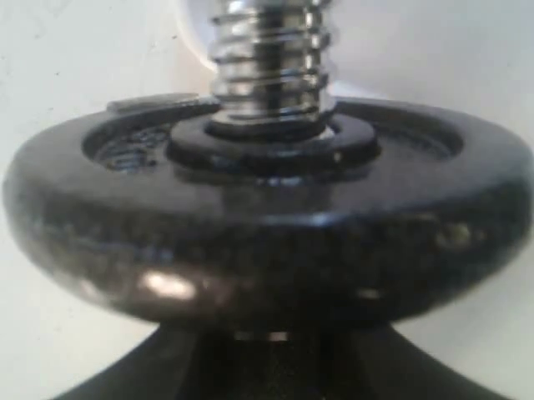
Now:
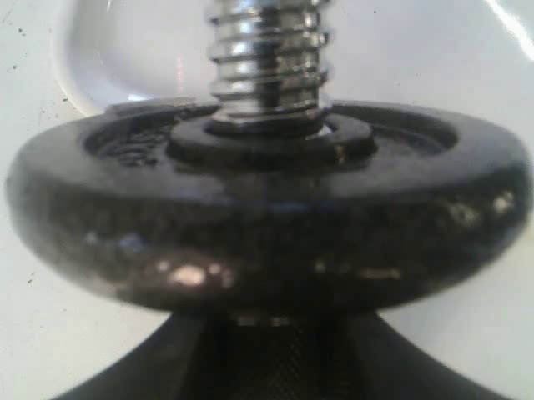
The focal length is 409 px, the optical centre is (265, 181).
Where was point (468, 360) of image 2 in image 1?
[524, 363]
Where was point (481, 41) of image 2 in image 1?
out of view
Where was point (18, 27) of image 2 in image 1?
out of view
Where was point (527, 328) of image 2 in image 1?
out of view
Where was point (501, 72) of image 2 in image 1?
out of view
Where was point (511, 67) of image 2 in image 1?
out of view
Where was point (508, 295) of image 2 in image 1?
out of view
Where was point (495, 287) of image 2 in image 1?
out of view
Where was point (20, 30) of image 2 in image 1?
out of view
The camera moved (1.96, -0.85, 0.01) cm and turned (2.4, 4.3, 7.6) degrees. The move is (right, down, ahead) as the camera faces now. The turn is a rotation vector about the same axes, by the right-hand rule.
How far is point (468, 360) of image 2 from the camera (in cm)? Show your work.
In image 1: (524, 363)
Lens distortion: small
With the camera's turn undone = (524, 363) rotated by (-2.4, -4.3, -7.6) degrees = (509, 342)
Parallax in x = 509 - 468 = 41 px
Pixels from centre = 509 - 265 = 244 px
Depth = (focal length * move right - pixels from centre * move ahead) / parallax = (409 * 1.96 - 244 * 0.01) / 41 = (801.64 - 2.44) / 41 = 799.2 / 41 = 19.5 cm
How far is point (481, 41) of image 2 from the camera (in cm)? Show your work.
In image 1: out of view, so can't triangulate
Estimated depth ~ 17.4 cm
